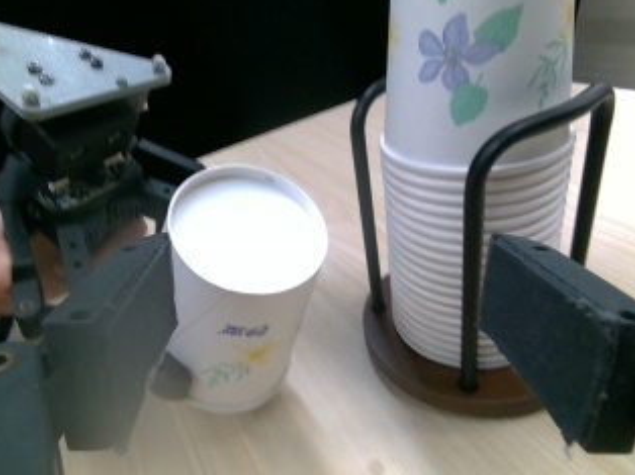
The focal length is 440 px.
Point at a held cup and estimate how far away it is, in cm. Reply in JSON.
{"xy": [241, 283], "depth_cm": 13.2}
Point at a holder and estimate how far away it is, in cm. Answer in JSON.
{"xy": [472, 257], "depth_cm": 15.3}
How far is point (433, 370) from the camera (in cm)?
20.2
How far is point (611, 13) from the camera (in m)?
1.34
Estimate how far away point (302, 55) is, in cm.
111.6
